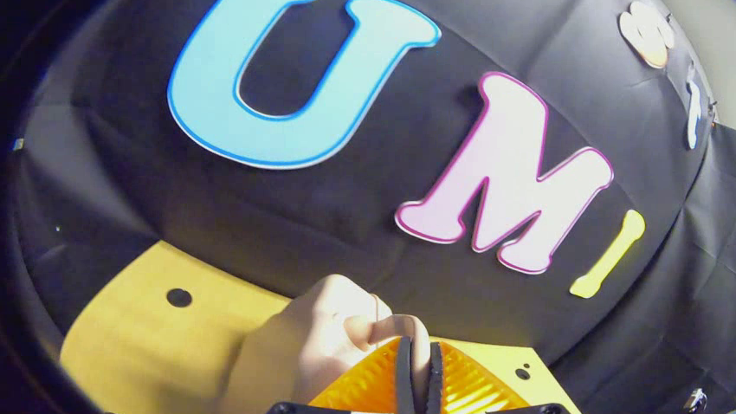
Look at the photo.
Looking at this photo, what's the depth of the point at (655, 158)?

14.5 inches

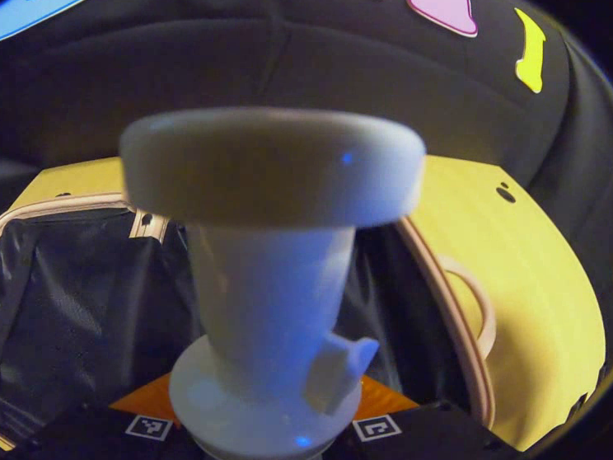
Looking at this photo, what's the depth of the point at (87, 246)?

7.3 inches

